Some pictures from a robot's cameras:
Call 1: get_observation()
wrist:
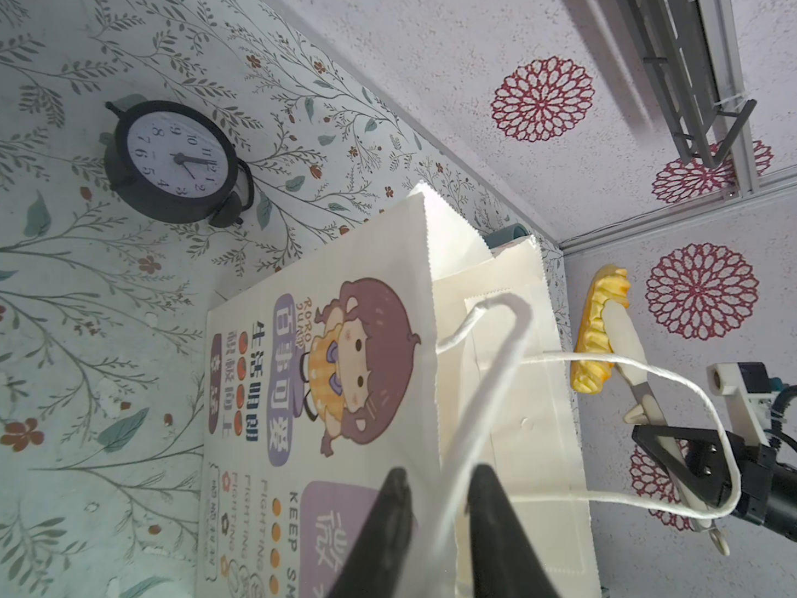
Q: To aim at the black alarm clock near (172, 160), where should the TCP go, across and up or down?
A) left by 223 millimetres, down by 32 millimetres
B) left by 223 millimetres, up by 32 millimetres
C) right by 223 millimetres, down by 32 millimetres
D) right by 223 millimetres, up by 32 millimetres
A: B
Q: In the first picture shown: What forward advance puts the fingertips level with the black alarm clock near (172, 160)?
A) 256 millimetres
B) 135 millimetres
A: A
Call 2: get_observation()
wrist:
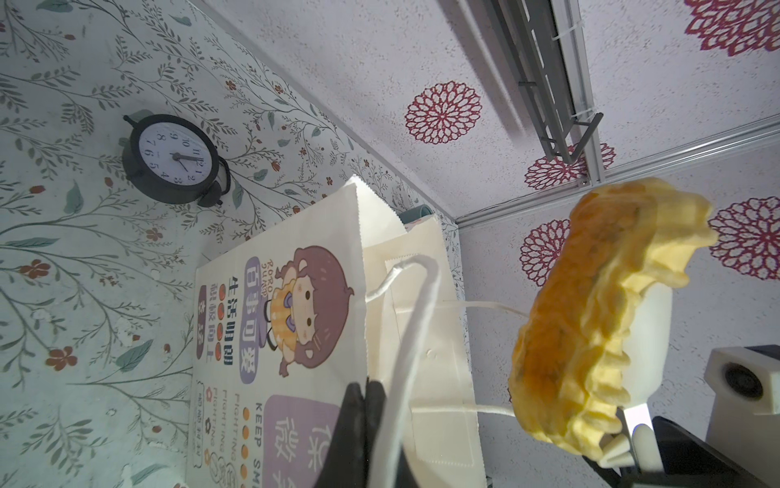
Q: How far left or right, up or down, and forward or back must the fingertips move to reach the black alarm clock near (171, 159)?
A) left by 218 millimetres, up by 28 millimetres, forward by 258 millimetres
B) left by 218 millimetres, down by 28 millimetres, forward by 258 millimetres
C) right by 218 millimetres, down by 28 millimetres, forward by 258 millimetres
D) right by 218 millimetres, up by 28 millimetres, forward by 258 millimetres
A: A
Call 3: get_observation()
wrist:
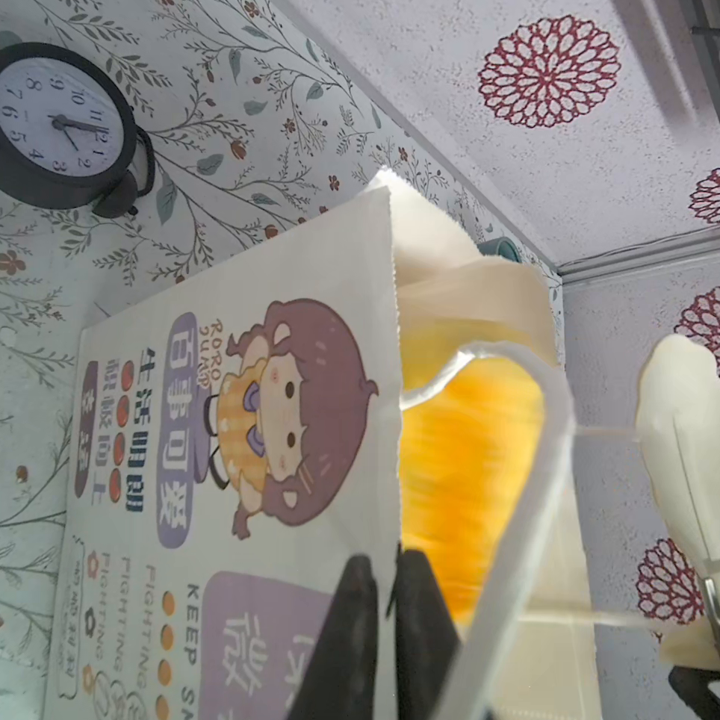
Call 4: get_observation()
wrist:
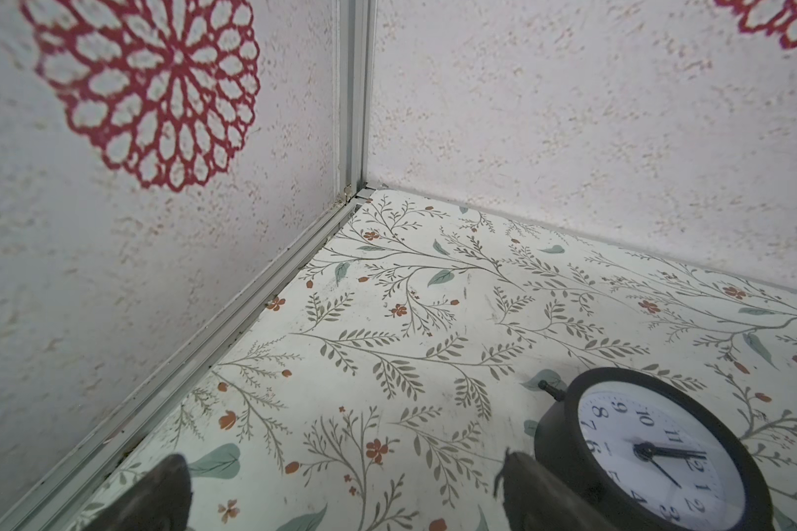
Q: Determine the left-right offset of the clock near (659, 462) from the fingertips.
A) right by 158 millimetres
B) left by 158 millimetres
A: A
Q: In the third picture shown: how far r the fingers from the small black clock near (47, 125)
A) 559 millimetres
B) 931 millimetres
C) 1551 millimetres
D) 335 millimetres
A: D
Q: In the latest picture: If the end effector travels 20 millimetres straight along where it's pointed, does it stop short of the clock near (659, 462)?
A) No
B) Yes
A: B
